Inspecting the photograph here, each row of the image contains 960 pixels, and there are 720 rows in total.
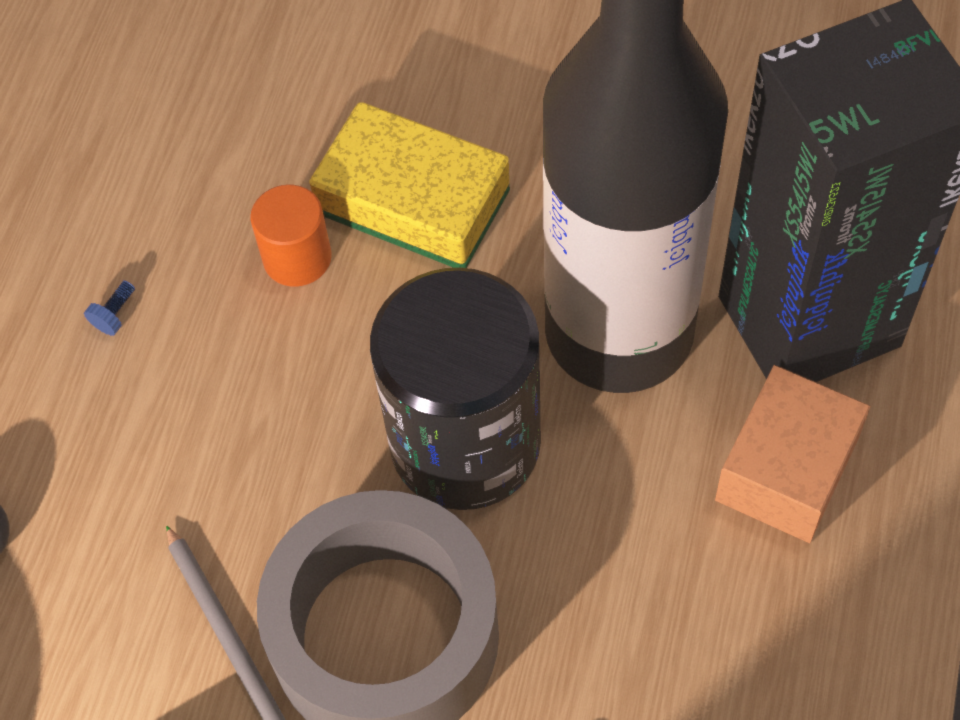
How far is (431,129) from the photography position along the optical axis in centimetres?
88.1

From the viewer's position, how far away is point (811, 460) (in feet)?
2.55

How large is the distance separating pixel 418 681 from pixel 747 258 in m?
0.25

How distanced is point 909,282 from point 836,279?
0.06 m

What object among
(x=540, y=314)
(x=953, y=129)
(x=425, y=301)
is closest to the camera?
(x=953, y=129)

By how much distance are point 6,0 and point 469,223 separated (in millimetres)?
324

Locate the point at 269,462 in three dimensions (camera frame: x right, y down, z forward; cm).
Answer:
(-10.3, 5.0, 82.9)

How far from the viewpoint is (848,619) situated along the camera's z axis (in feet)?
2.56

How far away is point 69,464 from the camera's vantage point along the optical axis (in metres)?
0.83

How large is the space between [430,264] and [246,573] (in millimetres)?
189

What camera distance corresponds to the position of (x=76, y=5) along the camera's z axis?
0.97 metres

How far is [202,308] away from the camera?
871 mm

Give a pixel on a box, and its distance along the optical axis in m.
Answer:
(791, 453), 0.779 m

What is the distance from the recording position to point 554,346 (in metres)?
0.84

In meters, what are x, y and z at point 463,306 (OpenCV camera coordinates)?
(-0.007, -0.023, 0.739)

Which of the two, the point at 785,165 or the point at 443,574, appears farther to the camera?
the point at 443,574

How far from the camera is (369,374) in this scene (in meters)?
0.85

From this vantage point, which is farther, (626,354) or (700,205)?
(626,354)

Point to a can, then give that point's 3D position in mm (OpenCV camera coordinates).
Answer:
(459, 386), at (-9, 11, 721)
